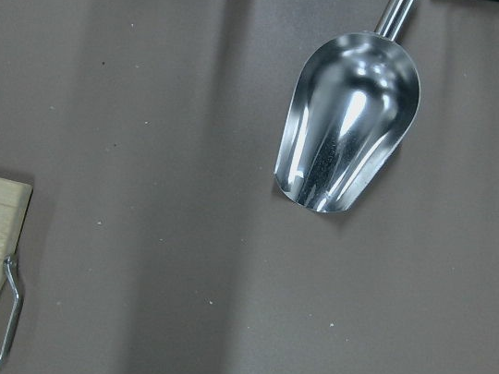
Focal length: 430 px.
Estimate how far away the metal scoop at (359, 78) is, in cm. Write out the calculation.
Physical span ≈ 9.3 cm
Endpoints: (307, 60), (418, 100)
Span in the image = √((418 − 307)² + (100 − 60)²) = 118 px
Distance = focal length × physical span / span in the image = 430 × 9.3 / 118 = 33.9 cm
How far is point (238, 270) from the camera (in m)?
0.36
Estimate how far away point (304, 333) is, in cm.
35.8
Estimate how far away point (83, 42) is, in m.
0.39
